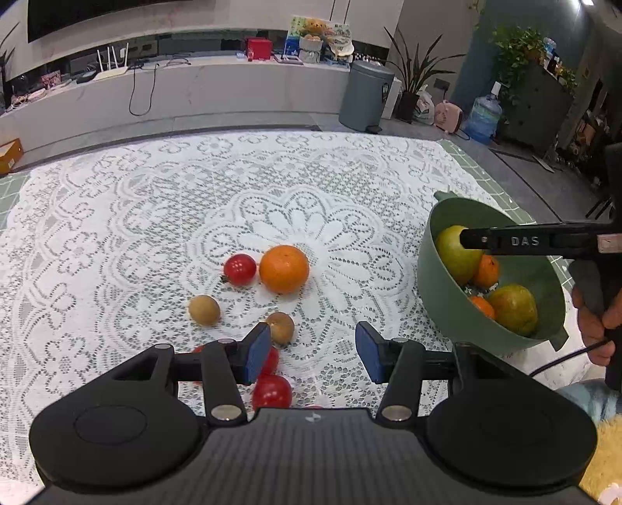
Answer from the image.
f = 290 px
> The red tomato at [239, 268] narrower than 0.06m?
Yes.
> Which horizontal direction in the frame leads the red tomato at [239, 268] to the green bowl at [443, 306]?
Right.
